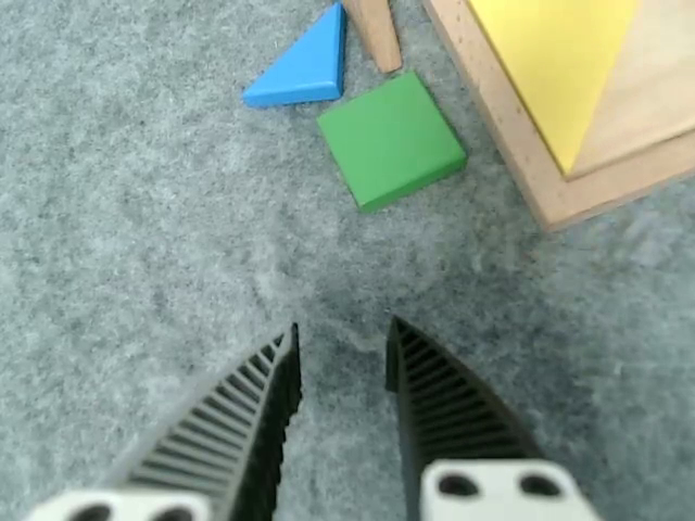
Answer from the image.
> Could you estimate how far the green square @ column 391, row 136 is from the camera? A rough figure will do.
Depth: 15 cm.
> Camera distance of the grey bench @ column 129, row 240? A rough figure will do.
Close to 17 cm.
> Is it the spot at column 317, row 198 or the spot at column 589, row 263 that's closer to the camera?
The spot at column 589, row 263, by the look of it.
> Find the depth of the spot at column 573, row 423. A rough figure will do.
About 13 cm from the camera.
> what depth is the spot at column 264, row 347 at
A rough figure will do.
It's about 11 cm away.
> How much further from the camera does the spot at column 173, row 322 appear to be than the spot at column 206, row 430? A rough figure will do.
By about 7 cm.
